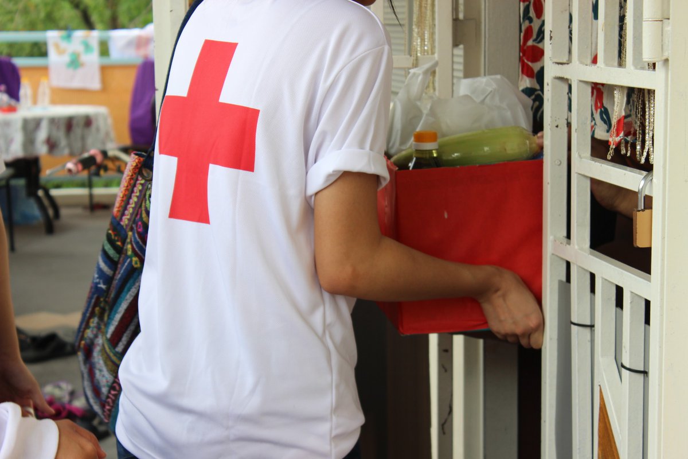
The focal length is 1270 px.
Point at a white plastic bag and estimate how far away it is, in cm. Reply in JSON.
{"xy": [454, 110], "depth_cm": 194.8}
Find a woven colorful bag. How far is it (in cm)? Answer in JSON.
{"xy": [116, 291], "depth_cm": 195.3}
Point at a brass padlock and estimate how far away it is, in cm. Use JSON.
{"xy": [642, 217], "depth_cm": 153.1}
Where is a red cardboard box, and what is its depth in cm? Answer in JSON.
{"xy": [464, 231], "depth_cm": 182.8}
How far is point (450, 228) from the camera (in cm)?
182.3
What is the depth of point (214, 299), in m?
1.613
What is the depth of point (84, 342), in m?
2.066
